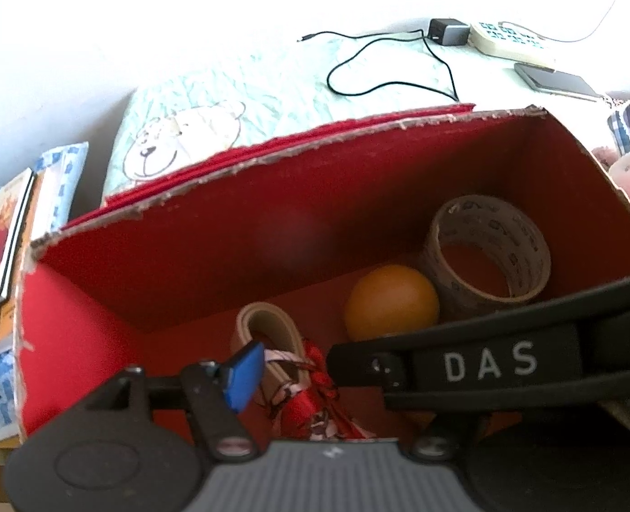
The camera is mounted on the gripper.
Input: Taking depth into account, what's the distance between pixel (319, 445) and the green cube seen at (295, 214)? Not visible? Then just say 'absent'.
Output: absent
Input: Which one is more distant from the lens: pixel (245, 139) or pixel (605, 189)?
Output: Pixel (245, 139)
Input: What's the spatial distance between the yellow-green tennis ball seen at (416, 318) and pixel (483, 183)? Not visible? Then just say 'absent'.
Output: absent
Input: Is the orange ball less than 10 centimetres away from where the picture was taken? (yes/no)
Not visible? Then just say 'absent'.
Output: No
